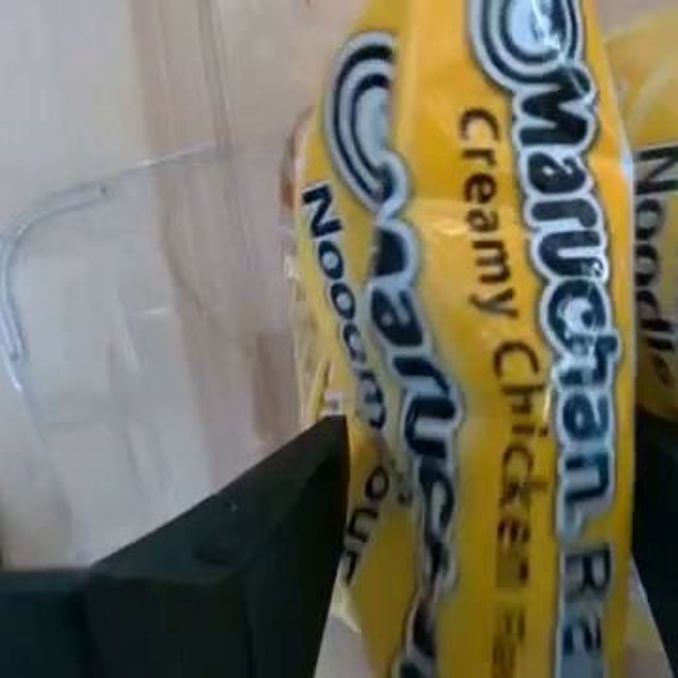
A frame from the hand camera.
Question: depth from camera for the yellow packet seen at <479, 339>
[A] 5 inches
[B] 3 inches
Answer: B

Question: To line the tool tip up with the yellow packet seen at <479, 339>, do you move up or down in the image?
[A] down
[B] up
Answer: B

